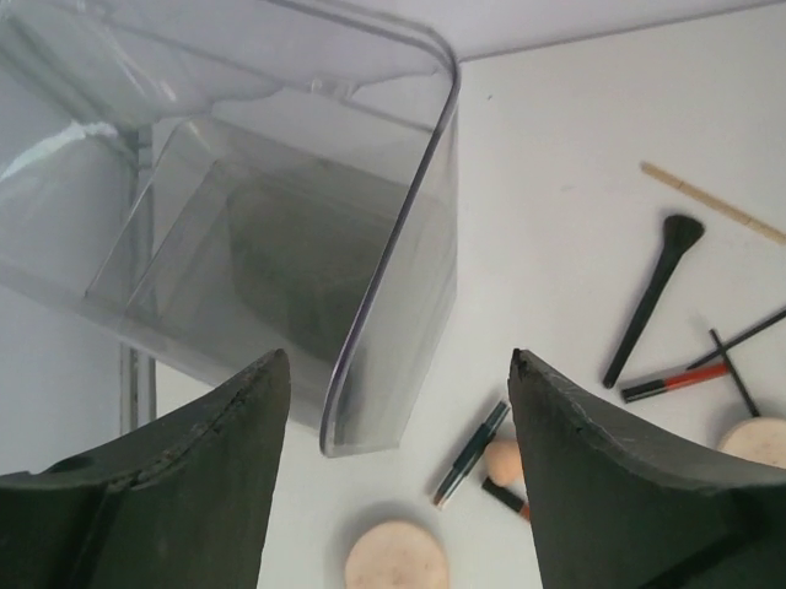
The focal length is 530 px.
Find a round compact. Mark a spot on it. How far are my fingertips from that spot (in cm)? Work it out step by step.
Where the fingertips would meet: at (398, 359), depth: about 14.9 cm
Round compact: at (396, 558), depth: about 44.9 cm
Ahead = object depth - fingertip depth = 44.9 - 14.9 = 30.0 cm
Right of the fingertips: about -0.6 cm
Down from the fingertips: about 20.7 cm
Distance = sqrt(ahead^2 + right^2 + down^2) = sqrt(30.0^2 + (-0.6)^2 + 20.7^2) = 36.5 cm
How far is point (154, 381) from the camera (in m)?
0.542
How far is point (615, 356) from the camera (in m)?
0.496
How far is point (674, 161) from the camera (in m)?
0.546
